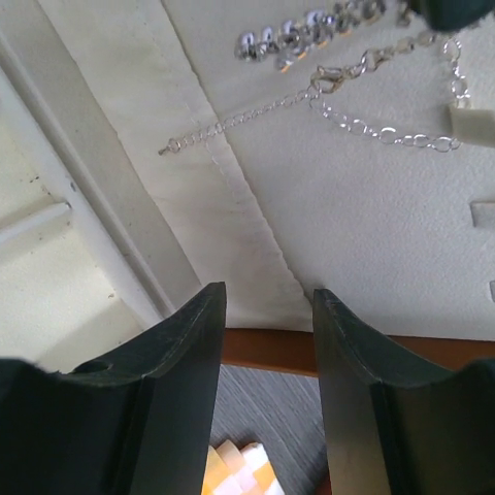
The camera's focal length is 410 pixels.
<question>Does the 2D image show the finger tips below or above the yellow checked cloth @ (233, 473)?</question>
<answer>above</answer>
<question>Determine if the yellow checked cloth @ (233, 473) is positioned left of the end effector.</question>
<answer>yes</answer>
